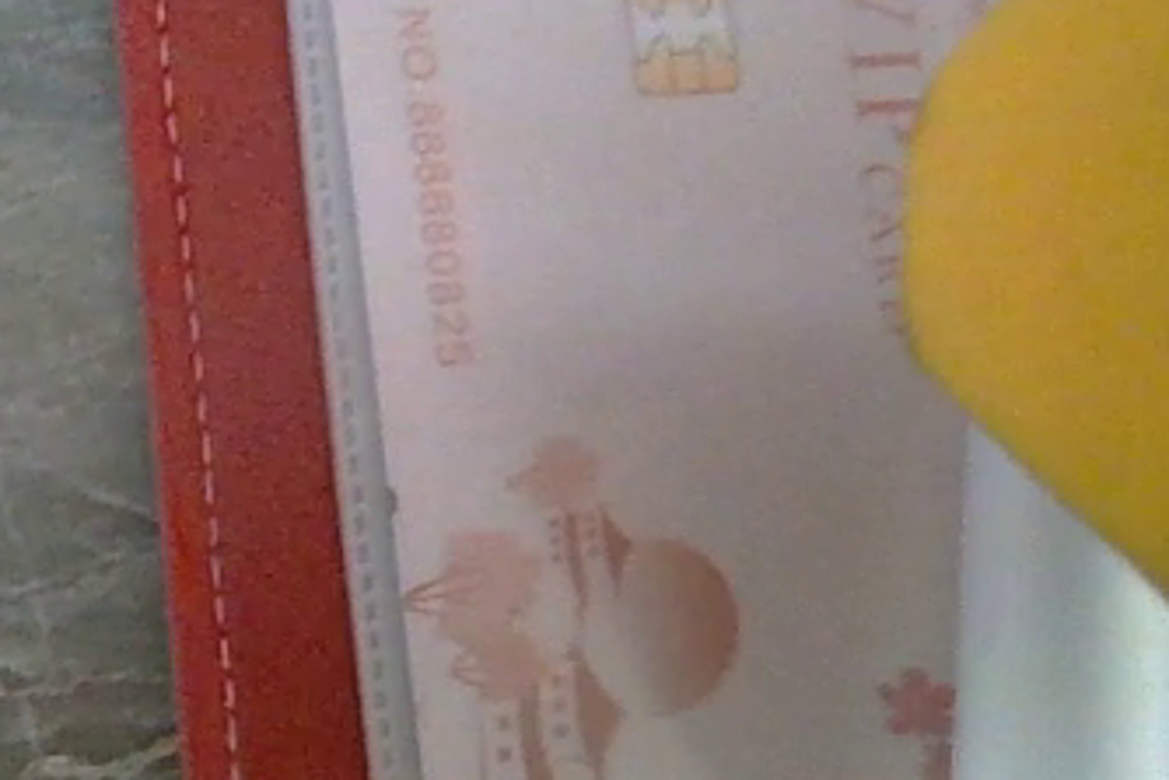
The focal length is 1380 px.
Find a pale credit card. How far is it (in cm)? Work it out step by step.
Pixel: (614, 71)
Edge pixels: (340, 485), (961, 434)
Size in pixels = √((961 − 340)² + (485 − 434)²) = 623 px
True size ≈ 5.0 cm
Depth = focal length × true size / size in pixels = 1380 × 5.0 / 623 = 11.1 cm
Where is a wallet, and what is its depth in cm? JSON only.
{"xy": [691, 753], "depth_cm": 10.4}
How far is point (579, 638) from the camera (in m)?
0.103
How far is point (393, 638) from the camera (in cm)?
10.0
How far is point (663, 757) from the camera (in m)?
0.104
